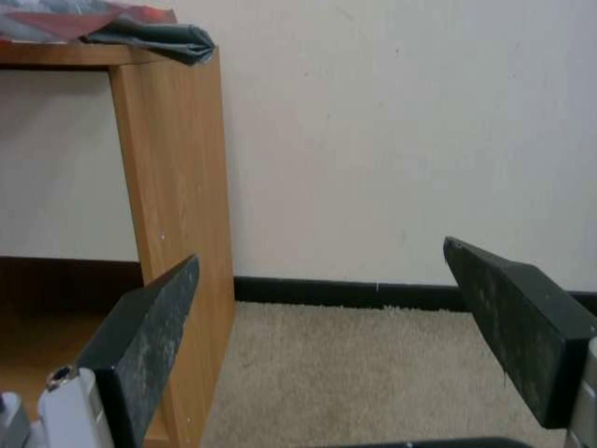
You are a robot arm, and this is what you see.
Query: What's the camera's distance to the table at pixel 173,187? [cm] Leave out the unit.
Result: 37.9
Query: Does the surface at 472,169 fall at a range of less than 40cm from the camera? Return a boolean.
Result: False
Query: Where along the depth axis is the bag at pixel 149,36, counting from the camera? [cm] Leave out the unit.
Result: 27.4
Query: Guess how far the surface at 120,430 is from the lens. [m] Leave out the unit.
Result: 0.076
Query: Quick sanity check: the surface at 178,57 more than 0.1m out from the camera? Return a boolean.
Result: True
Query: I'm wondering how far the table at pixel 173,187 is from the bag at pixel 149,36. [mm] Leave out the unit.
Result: 142
